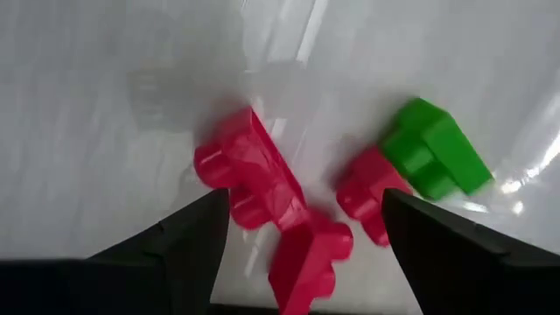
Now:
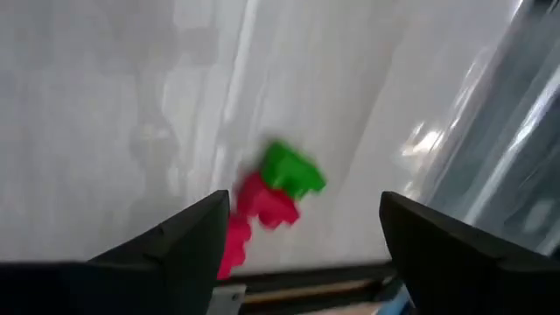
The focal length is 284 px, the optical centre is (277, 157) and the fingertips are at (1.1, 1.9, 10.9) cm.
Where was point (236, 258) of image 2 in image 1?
[322, 286]
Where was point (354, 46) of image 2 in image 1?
out of view
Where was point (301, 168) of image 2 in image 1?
[455, 147]
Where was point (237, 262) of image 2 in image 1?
[321, 292]
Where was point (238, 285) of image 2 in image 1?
out of view
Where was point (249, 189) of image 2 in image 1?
[361, 173]
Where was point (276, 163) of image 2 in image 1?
[423, 129]
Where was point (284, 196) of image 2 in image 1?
[416, 190]
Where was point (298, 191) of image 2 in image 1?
[440, 185]
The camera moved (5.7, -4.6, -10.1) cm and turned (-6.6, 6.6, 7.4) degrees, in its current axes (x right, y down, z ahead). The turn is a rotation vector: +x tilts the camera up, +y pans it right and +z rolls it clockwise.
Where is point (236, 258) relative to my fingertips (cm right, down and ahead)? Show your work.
In image 1: (322, 286)
Lens distortion: small
Corrected for the turn = (322, 286) rotated by (6.6, -6.6, -7.4) degrees = (301, 243)
Parallax in x = 301 - 236 = 65 px
Pixels from centre = 301 - 277 = 24 px
Depth = (focal length * move right - pixels from centre * move ahead) / parallax = (284 * 5.7 - 24 * (-10.1)) / 65 = (1618.8 - (-242.4)) / 65 = 1861.2 / 65 = 28.6 cm
Right of the camera = (x - centre x) * depth / focal length = (236 - 277) * 28.6 / 284 = -4.1 cm
Down from the camera = (y - centre y) * depth / focal length = (258 - 157) * 28.6 / 284 = 10.2 cm
Offset = (right, down, depth) - fingertips = (-4.1, 10.2, 28.6) - (1.1, 1.9, 10.9) = (-5.2, 8.3, 17.7) cm
Is that point where the fingertips would close? no
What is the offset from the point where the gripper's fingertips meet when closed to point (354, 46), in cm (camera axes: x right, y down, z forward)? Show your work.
In image 1: out of view, so can't triangulate
Estimated depth ~ 27.3 cm
Right of the camera ~ 7.5 cm
Down from the camera ~ -10.8 cm
Offset = (right, down, depth) - fingertips = (7.5, -10.8, 27.3) - (1.1, 1.9, 10.9) = (6.4, -12.7, 16.4) cm
Is that point where the fingertips would close? no
